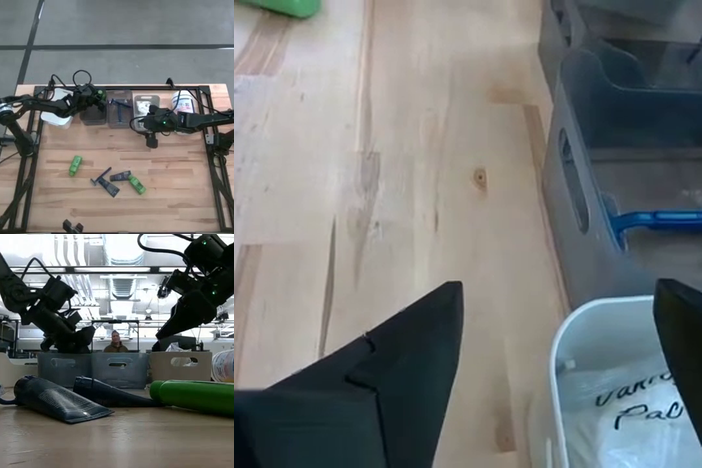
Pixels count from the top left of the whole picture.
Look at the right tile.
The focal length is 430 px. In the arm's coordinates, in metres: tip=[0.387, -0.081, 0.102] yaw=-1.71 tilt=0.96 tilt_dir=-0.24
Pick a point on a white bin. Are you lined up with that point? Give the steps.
White bin: pixel (621, 341)
Going straight down, the gripper lands at: (545, 349)
Gap right in the image ≈ 0.036 m
Gap up in the image ≈ 0.013 m
Image right, in the arm's axes = (cos(yaw), sin(yaw)) = (cos(-1.71), sin(-1.71)) = (-0.139, -0.990)
Image up, in the arm's axes = (-sin(yaw), cos(yaw)) = (0.990, -0.139)
Move = gap right × image right + gap up × image up = 0.036 × (-0.139, -0.990) + 0.013 × (0.990, -0.139) = (0.008, -0.037) m
New position = tip + move = (0.387, -0.081) + (0.008, -0.037) = (0.395, -0.118) m
Length of the move = √(0.008² + (-0.037)²) = 0.038 m
Lined up (within 0.02 m)? 0.038 ≥ 0.02, so no
